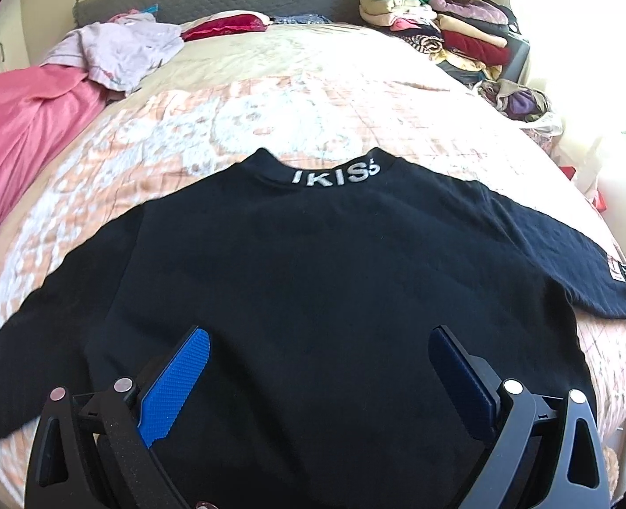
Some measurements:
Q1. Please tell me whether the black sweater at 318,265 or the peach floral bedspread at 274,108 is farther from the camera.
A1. The peach floral bedspread

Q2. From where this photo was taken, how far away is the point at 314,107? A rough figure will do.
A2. 38 centimetres

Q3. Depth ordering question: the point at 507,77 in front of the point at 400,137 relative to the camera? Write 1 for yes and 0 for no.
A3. 0

